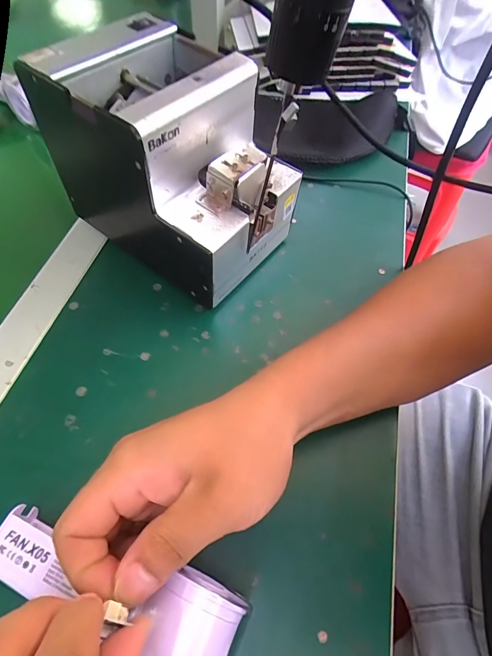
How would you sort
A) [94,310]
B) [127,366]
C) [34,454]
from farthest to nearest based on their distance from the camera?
[94,310]
[127,366]
[34,454]

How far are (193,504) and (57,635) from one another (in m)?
0.065

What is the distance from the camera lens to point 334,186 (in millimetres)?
421

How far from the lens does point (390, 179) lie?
40.8cm

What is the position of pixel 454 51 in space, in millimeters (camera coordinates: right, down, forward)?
(459, -607, 787)

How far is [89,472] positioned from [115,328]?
0.119m

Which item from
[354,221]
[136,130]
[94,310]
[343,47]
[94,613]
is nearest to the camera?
[94,613]

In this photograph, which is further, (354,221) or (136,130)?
(354,221)

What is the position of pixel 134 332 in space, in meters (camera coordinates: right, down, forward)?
(-0.097, 0.004, 0.309)

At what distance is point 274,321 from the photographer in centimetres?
32.2

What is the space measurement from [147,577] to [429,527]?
33.5 centimetres

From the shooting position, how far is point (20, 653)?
11.3cm

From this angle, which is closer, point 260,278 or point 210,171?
point 210,171

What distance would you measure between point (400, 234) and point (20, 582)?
0.425m

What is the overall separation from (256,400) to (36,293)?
244 millimetres

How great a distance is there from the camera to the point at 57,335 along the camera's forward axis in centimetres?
30.4

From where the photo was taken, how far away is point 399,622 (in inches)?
15.53

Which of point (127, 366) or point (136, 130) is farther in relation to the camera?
point (127, 366)

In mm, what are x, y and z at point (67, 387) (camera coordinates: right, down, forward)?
(-139, 47, 280)

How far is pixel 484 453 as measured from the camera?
0.402 m

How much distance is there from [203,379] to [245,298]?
3.48 inches

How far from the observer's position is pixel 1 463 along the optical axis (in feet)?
0.818

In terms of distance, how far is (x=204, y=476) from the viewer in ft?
0.560
